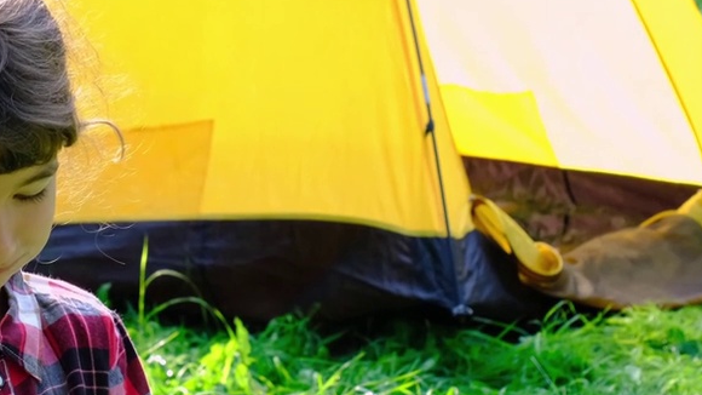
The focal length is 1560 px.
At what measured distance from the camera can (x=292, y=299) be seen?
3.91 metres

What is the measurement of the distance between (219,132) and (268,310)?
50cm

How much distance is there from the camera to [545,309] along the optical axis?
404 centimetres

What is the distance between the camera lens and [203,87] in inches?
162

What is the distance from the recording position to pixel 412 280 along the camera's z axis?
12.5 ft

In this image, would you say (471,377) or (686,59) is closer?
(471,377)

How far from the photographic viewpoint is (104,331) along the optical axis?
1.50 m

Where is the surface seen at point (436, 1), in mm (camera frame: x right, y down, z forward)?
(261, -606, 4934)

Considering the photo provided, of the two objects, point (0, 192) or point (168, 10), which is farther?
point (168, 10)

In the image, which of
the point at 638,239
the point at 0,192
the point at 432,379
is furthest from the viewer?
the point at 638,239

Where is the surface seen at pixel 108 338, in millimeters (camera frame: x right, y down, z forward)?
(-235, 137, 1498)

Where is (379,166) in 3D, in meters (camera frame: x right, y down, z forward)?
(0.07, -0.08, 3.93)

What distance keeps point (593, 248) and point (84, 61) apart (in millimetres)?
2960

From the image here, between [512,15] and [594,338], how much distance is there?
55.6 inches

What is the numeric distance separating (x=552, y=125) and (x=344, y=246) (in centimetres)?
139

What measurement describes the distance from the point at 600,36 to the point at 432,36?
514mm

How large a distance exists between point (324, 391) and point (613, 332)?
913 mm

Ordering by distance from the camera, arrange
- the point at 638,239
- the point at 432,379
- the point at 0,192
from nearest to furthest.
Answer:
the point at 0,192
the point at 432,379
the point at 638,239

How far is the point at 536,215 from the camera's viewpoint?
4.96 metres

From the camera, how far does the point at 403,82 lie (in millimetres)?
3939

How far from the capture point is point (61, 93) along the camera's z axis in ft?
4.56

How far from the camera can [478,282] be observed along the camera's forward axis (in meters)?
3.86
